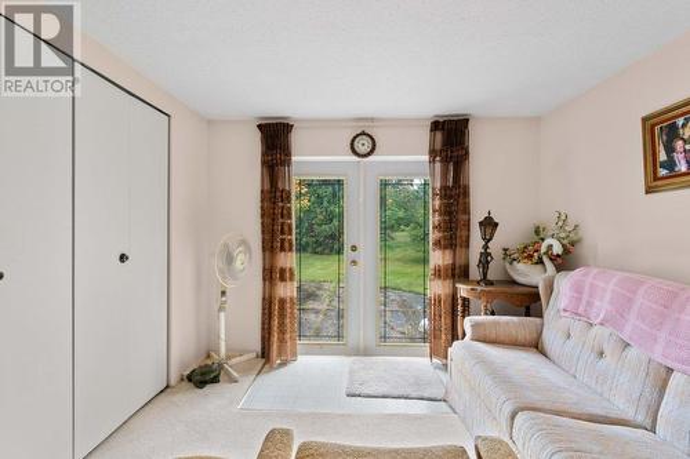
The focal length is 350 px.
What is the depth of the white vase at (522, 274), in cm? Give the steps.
Edge pixels: (505, 268), (545, 272)
Real span ~ 34.0 cm
Span in the image = sqrt((545 - 505)**2 + (272 - 268)**2) = 40 px
Distance = focal length * real span / span in the image = 350 * 34.0 / 40 = 297.5 cm
